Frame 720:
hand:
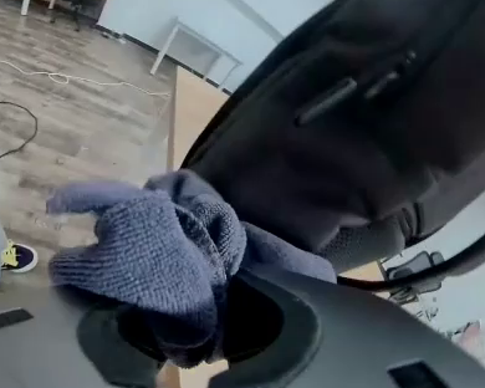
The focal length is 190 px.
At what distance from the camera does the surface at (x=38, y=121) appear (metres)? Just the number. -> 0.67
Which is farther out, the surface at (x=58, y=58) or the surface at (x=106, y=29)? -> surface at (x=106, y=29)
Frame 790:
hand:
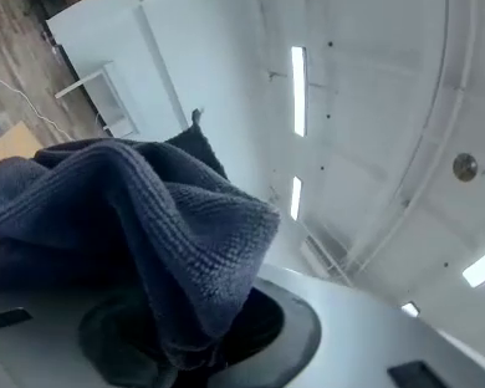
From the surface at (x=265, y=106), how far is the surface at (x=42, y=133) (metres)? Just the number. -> 3.81
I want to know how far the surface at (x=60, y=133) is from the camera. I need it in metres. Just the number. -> 1.40
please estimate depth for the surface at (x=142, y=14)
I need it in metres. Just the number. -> 1.76
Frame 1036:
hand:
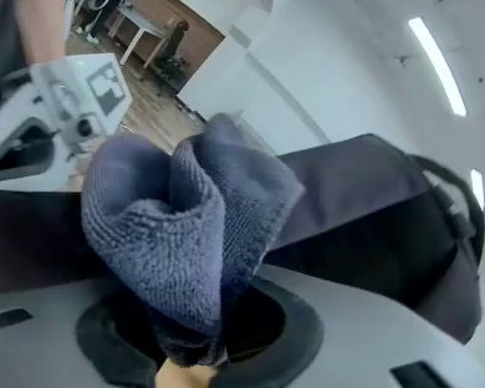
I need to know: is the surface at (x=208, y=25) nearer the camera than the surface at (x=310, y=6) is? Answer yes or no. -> No
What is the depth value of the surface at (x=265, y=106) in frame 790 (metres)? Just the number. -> 3.76
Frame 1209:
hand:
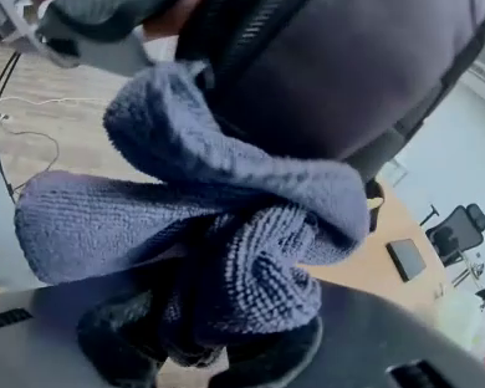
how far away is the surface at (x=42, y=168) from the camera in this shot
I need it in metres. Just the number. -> 0.69
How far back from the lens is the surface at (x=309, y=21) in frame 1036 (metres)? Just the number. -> 2.22
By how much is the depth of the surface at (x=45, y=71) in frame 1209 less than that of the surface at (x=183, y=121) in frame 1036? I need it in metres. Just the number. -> 1.62
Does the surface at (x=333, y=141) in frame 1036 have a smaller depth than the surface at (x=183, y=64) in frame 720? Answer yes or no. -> No
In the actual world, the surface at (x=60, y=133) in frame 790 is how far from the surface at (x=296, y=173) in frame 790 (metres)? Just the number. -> 4.31
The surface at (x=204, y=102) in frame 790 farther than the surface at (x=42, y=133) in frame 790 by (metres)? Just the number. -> 2.07
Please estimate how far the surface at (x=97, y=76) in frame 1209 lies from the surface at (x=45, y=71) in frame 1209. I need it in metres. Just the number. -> 0.63
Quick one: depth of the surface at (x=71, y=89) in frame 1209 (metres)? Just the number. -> 1.16
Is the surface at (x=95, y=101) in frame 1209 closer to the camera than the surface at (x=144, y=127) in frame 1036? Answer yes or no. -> Yes
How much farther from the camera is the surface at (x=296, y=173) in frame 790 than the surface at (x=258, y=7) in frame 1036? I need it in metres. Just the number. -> 2.18
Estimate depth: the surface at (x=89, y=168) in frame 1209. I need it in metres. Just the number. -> 0.88
